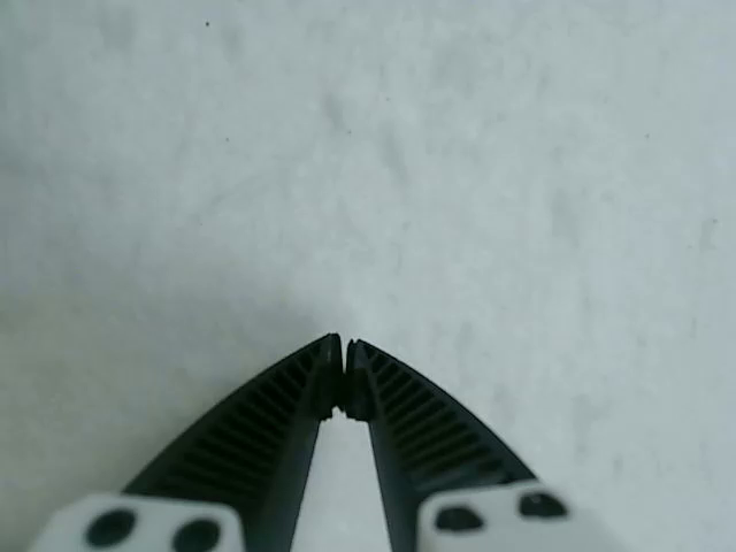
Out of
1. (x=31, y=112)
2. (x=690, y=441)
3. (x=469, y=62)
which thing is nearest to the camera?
(x=31, y=112)

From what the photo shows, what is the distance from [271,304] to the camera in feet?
0.457

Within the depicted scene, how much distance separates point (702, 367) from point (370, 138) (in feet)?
0.472

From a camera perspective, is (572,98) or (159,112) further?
(572,98)

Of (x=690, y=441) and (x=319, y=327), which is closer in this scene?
(x=319, y=327)

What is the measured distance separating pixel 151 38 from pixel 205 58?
1.4cm

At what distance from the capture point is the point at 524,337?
0.537 ft

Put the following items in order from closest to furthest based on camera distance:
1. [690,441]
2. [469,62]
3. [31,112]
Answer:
[31,112] → [469,62] → [690,441]

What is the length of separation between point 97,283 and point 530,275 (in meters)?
0.123

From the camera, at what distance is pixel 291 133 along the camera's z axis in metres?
0.142

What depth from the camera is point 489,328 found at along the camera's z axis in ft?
0.523

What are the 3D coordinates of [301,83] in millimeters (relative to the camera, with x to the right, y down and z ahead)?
(-22, -53, 143)

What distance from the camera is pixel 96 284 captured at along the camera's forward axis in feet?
0.421

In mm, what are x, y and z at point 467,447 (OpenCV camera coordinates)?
(16, 31, 93)

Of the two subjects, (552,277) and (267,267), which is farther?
(552,277)

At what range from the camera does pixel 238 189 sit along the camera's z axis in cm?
13.8

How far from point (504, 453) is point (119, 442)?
0.302 feet

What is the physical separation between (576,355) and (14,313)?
160mm

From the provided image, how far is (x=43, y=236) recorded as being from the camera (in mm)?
126

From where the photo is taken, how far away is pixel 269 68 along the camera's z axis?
0.141 metres

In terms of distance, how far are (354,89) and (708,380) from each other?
6.30 inches

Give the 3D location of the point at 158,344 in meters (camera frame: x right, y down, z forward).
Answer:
(-0.056, 0.017, 0.131)

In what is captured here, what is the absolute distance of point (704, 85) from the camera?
187mm
